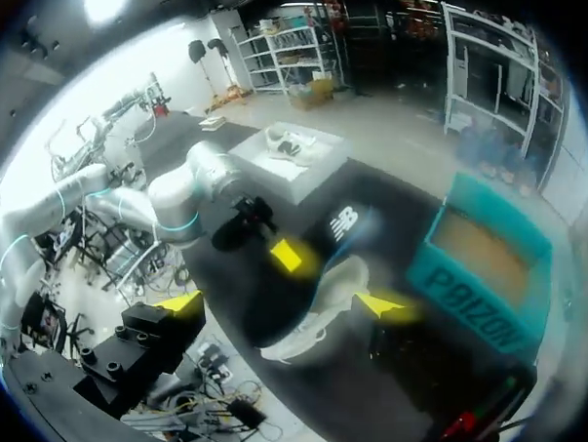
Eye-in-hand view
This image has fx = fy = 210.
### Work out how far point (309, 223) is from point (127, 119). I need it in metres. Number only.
4.148

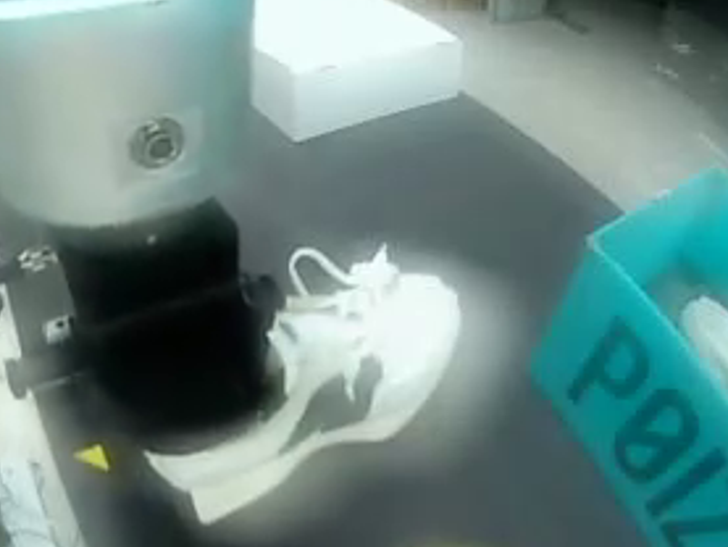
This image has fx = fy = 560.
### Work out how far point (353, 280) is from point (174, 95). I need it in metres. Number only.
0.308

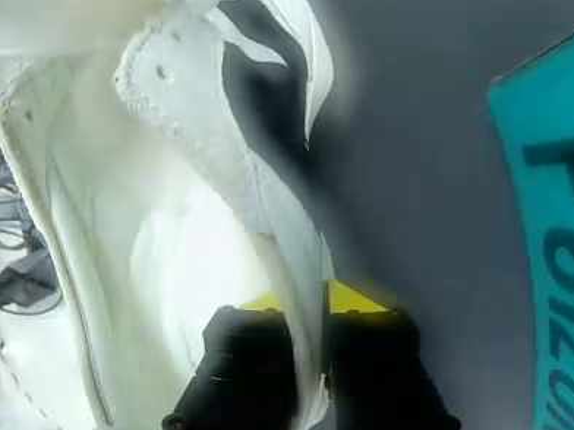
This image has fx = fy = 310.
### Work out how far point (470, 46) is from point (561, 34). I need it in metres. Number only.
0.121

